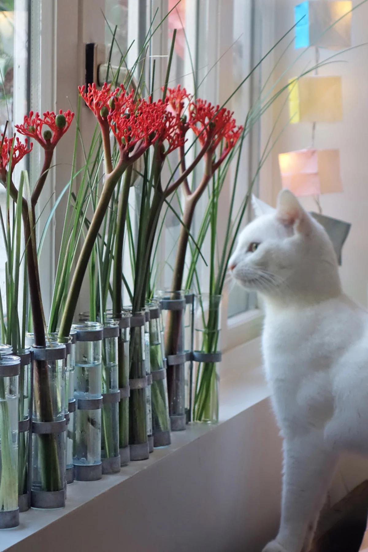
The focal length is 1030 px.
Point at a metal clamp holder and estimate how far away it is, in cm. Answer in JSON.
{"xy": [49, 352], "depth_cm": 105.2}
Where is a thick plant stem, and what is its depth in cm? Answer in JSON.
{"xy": [38, 340], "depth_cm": 105.9}
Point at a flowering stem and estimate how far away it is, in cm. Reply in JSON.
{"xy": [89, 248], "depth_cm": 108.2}
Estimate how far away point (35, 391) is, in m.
1.062
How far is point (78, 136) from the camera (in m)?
1.248
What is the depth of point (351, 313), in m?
1.334
